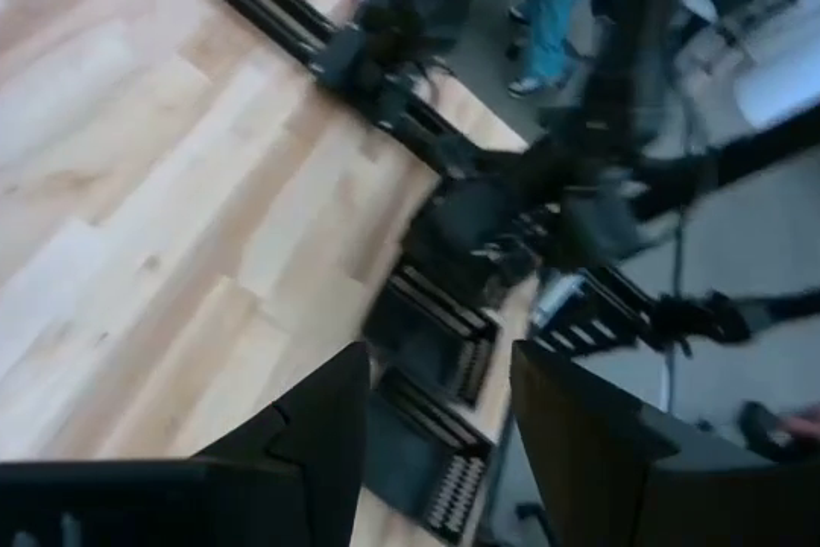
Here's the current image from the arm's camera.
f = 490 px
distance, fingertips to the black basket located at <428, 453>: 44.5 cm
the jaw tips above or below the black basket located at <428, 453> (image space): above
